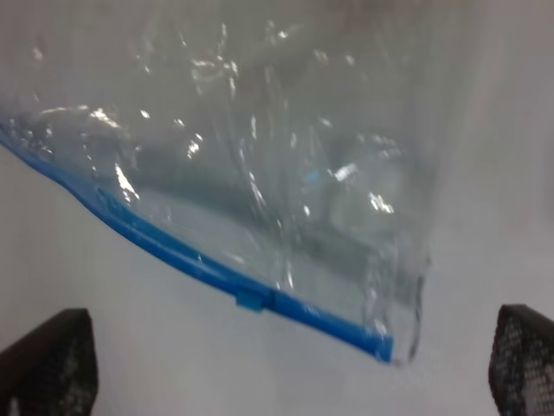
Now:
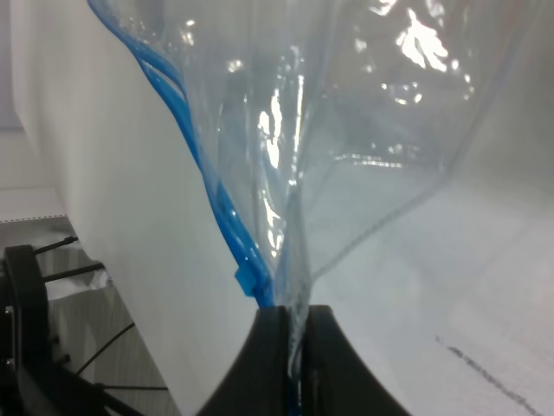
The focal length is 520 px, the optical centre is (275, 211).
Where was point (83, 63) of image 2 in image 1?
out of view
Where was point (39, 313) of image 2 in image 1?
out of view
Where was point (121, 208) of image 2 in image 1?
out of view
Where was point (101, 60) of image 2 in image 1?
out of view
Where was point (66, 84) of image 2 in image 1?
out of view
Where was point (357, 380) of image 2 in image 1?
on the gripper
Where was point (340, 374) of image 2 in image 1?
on the gripper
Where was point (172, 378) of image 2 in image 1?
out of view
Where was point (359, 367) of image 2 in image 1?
on the gripper
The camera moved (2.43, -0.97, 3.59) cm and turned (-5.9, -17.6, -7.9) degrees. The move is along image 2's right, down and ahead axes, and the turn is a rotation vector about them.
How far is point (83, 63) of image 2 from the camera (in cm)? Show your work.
Same point in image 1: out of view, so can't triangulate
Depth by eye ~ 45.9 cm
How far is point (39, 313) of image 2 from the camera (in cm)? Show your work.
Same point in image 1: out of view, so can't triangulate
Depth by eye ~ 55.1 cm
